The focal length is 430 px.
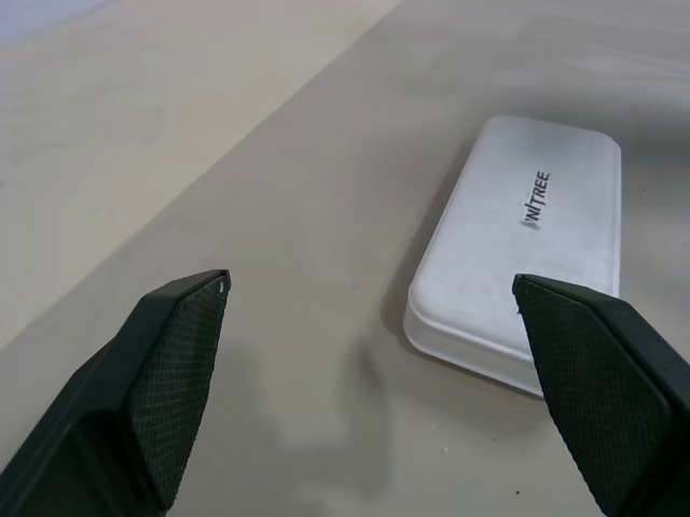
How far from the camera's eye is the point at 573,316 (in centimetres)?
7.9

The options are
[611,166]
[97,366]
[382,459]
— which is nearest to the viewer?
[97,366]

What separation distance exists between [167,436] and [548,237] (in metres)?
0.19

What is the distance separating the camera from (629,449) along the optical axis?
0.06 meters

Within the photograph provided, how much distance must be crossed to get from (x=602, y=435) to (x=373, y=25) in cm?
50.2

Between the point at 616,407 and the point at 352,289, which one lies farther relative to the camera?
the point at 352,289

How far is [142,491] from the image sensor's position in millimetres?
64

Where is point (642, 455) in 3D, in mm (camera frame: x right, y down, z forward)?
(43, 28, 61)

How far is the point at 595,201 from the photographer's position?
0.716 ft

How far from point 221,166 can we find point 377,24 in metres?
0.29

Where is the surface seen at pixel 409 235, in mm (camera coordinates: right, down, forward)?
(37, -15, 248)

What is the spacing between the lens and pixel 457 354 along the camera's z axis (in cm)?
18.0

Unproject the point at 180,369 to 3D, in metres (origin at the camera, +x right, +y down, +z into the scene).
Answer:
(-0.028, 0.019, 0.073)

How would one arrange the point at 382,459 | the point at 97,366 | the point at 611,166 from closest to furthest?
the point at 97,366 < the point at 382,459 < the point at 611,166

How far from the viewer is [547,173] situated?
0.764 ft

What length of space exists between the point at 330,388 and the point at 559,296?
12.7 cm

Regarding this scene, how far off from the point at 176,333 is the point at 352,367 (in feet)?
0.44

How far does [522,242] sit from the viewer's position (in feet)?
0.65

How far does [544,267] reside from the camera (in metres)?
0.19

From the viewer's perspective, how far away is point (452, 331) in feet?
0.57

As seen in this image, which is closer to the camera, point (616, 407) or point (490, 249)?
point (616, 407)

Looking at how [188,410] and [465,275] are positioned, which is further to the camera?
[465,275]

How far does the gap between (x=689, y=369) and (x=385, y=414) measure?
0.14 m
